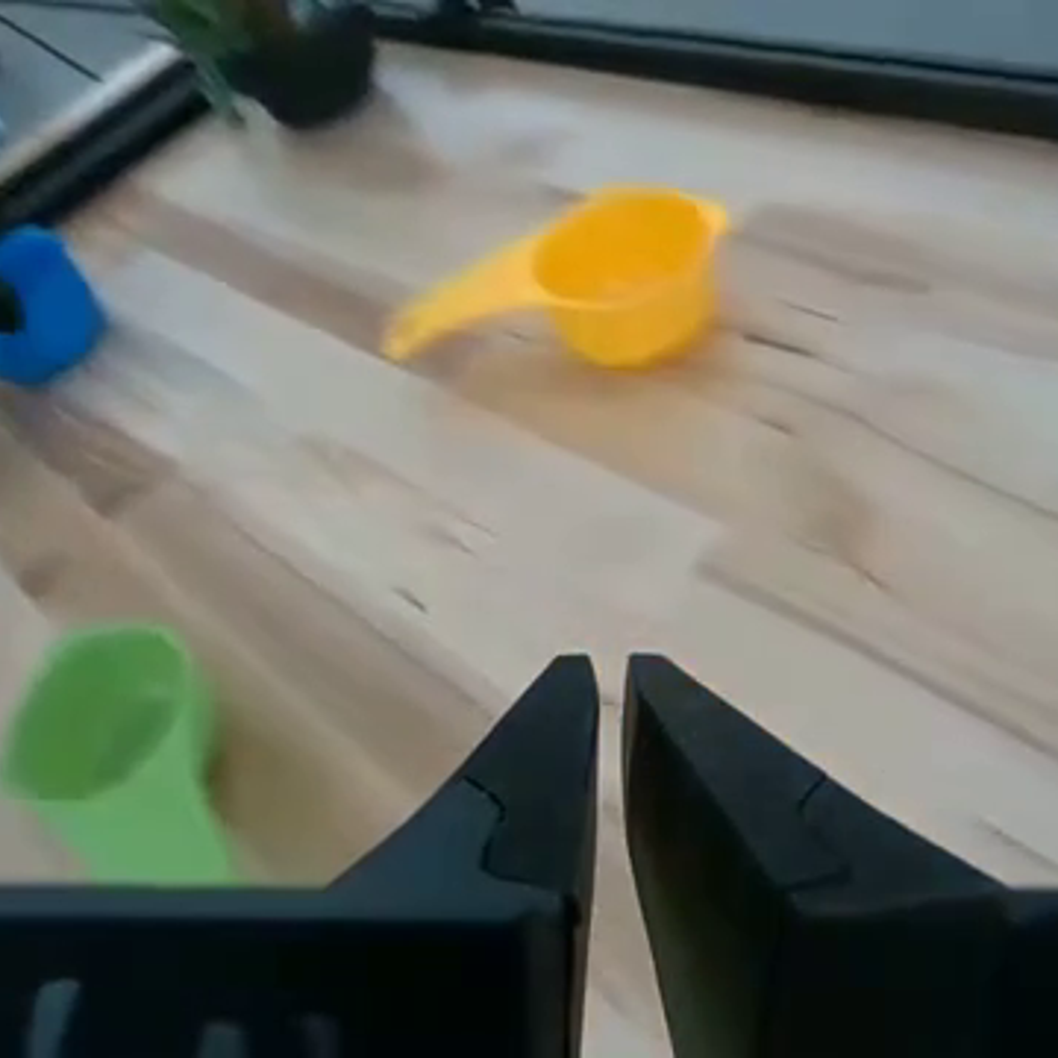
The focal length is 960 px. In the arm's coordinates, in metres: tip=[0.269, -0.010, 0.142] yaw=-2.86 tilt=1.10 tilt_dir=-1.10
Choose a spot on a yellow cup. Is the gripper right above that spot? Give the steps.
Yellow cup: pixel (595, 271)
Going straight down, the gripper lands at: (801, 1030)
Gap right in the image ~ -0.027 m
Gap up in the image ~ 0.277 m
Image right, in the arm's axes = (cos(yaw), sin(yaw)) = (cos(-2.86), sin(-2.86)) = (-0.961, -0.278)
Image up, in the arm's axes = (-sin(yaw), cos(yaw)) = (0.278, -0.961)
Move = gap right * image right + gap up * image up = -0.027 * (-0.961, -0.278) + 0.277 * (0.278, -0.961) = (0.103, -0.259) m
Goal = tip + move = (0.269, -0.010) + (0.103, -0.259) = (0.372, -0.269) m
Length of the move = sqrt(0.103**2 + (-0.259)**2) = 0.279 m
Lined up (within 0.02 m)? 0.279 >= 0.02, so no
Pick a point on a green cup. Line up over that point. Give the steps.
Green cup: pixel (113, 753)
Going straight down, the gripper lands at: (801, 1030)
Gap right in the image ~ -0.215 m
Gap up in the image ~ 0.101 m
Image right, in the arm's axes = (cos(yaw), sin(yaw)) = (cos(-2.86), sin(-2.86)) = (-0.961, -0.278)
Image up, in the arm's axes = (-sin(yaw), cos(yaw)) = (0.278, -0.961)
Move = gap right * image right + gap up * image up = -0.215 * (-0.961, -0.278) + 0.101 * (0.278, -0.961) = (0.235, -0.037) m
Goal = tip + move = (0.269, -0.010) + (0.235, -0.037) = (0.504, -0.047) m
Length of the move = sqrt(0.235**2 + (-0.037)**2) = 0.238 m
Lined up before moving (within 0.02 m)? 0.238 >= 0.02, so no
